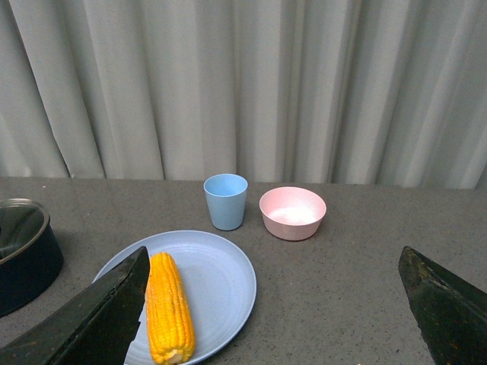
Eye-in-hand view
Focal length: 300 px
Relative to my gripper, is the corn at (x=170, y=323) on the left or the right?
Left.
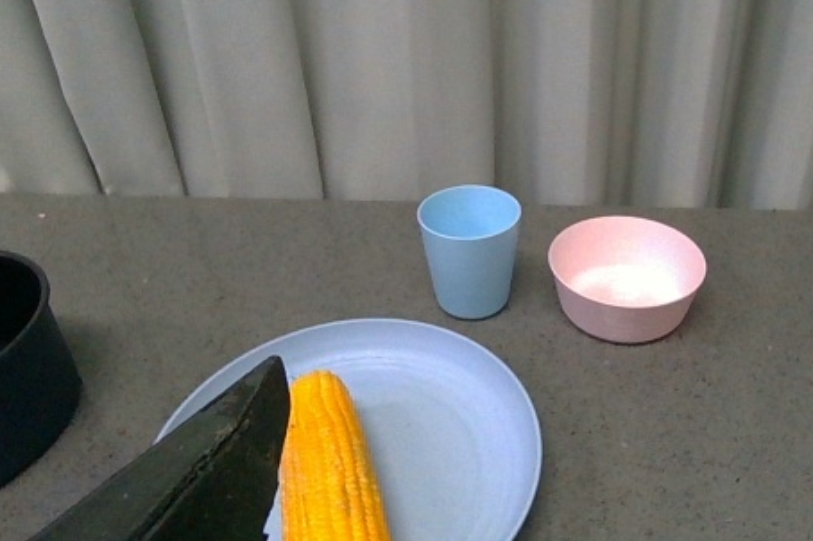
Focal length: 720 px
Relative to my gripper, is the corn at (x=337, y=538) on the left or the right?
Left.
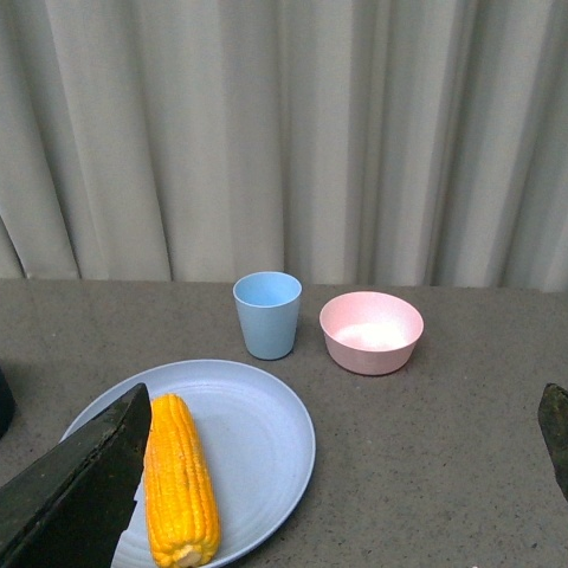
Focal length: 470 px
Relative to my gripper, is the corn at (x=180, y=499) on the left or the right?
Left.
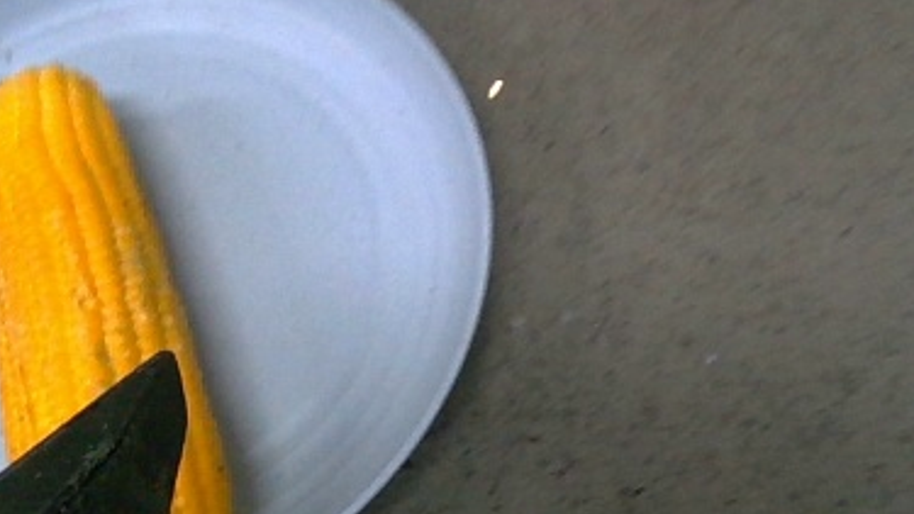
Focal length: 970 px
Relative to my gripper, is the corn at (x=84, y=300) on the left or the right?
Left.
